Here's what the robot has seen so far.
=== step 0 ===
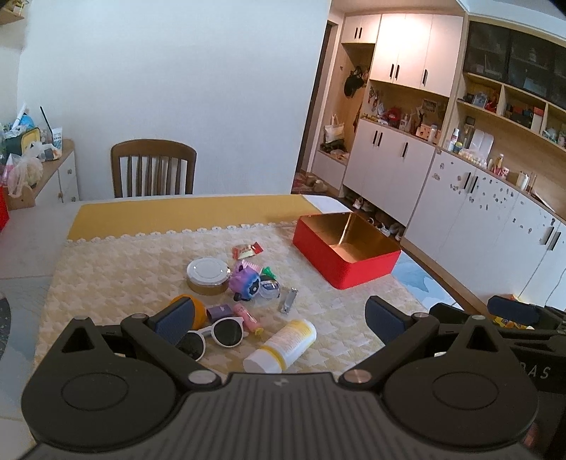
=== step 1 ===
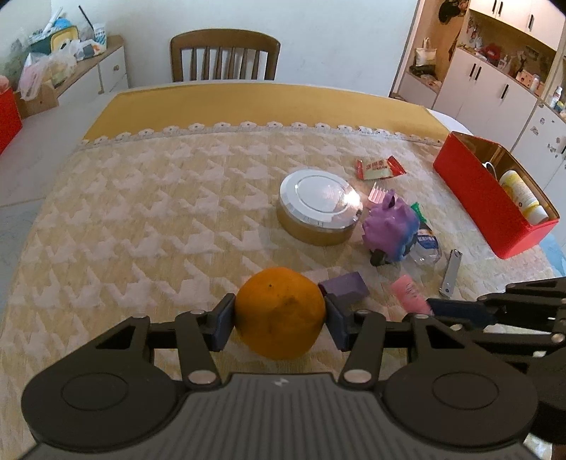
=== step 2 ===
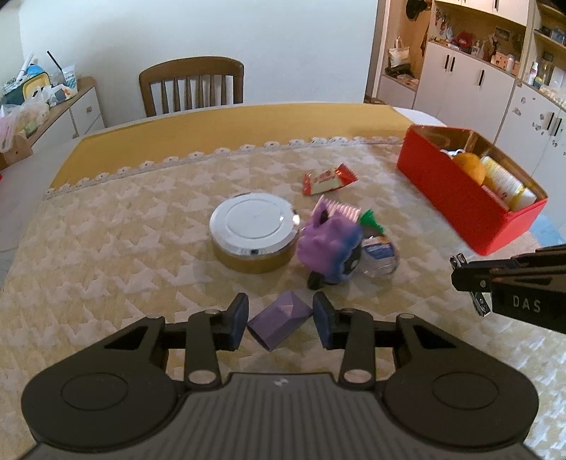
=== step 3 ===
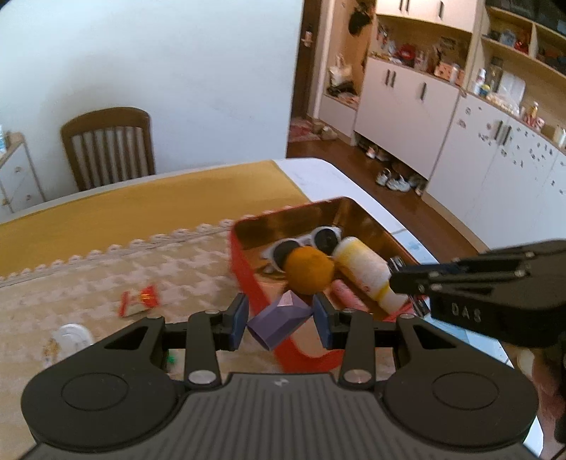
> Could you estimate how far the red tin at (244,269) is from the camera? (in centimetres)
26.5 centimetres
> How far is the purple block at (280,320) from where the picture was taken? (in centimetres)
12.4 centimetres
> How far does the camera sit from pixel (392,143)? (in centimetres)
205.6 centimetres
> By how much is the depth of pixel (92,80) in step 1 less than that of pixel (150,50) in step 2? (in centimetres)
23.2 centimetres
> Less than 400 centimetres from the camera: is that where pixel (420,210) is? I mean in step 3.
yes
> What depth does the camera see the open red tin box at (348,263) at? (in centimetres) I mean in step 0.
46.0 centimetres
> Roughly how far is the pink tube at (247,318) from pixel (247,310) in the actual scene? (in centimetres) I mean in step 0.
3.3 centimetres
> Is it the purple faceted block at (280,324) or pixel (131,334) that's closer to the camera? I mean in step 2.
pixel (131,334)
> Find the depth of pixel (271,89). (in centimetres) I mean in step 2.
106.4 centimetres
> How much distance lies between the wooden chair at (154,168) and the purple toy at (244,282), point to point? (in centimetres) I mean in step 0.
106.4 centimetres
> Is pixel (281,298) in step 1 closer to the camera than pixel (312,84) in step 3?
yes
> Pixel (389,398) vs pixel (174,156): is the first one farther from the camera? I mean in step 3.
no
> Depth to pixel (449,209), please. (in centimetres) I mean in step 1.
28.2 centimetres
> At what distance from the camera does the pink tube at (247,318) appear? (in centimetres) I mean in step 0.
37.6 centimetres
